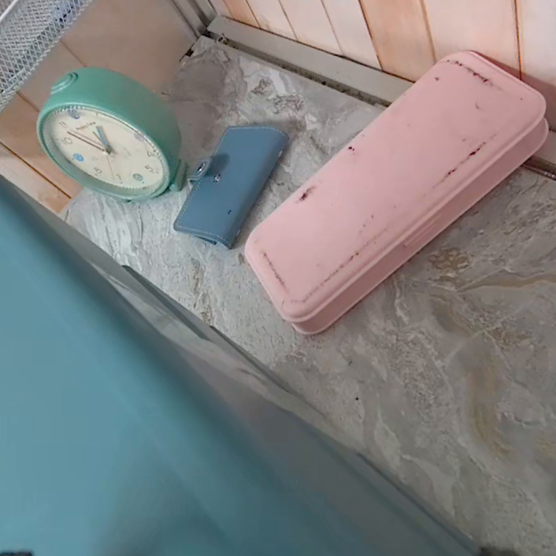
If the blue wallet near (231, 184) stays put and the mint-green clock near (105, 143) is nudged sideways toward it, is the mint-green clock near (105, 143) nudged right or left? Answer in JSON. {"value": "right"}
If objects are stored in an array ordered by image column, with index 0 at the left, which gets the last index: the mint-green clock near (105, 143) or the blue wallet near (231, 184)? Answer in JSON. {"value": "the blue wallet"}
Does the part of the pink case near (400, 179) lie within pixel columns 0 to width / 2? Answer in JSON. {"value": "no"}
